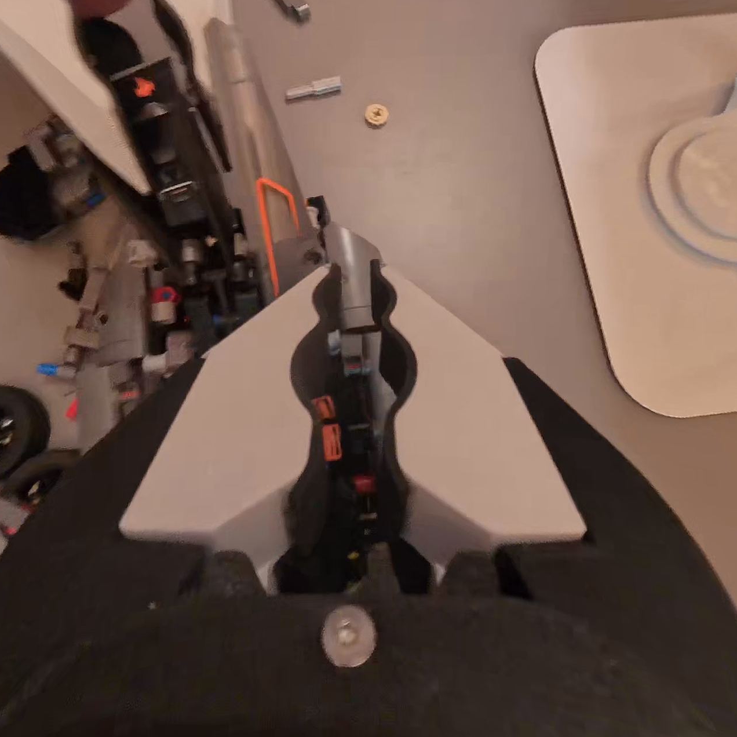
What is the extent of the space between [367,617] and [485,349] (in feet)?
0.193

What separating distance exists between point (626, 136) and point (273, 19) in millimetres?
215

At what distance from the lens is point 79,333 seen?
8.26 inches

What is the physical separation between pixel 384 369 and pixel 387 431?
0.031m

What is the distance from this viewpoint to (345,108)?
0.247 metres

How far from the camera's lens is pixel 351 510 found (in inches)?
6.55

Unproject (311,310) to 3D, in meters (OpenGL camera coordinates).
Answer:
(-0.014, 0.015, -0.109)

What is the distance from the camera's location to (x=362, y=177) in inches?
9.54

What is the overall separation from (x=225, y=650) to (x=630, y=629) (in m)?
0.045

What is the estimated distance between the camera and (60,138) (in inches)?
8.99

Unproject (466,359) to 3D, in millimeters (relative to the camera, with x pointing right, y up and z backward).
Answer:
(20, 3, -96)

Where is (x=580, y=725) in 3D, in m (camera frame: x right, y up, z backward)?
(0.020, -0.033, -0.049)

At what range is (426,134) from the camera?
24.7cm

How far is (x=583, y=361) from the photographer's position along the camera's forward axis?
0.768 ft

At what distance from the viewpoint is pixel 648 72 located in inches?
10.04

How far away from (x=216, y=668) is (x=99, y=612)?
1.8 cm

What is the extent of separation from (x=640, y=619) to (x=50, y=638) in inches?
2.66

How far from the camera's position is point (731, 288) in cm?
23.9
